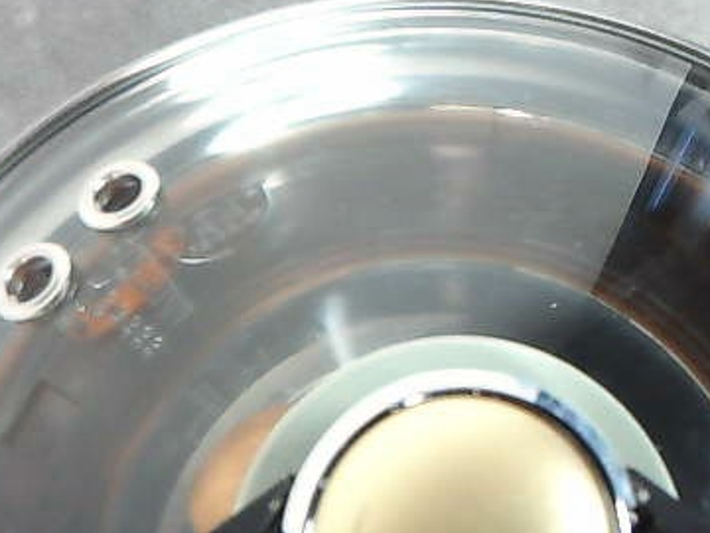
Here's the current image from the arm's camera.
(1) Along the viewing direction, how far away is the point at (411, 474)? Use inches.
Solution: 4.0 inches
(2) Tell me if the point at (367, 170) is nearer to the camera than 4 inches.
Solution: no
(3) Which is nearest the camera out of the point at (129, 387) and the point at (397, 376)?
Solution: the point at (397, 376)
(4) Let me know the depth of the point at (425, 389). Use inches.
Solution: 4.2 inches
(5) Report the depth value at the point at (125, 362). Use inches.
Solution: 6.9 inches
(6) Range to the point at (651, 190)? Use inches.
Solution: 7.1 inches
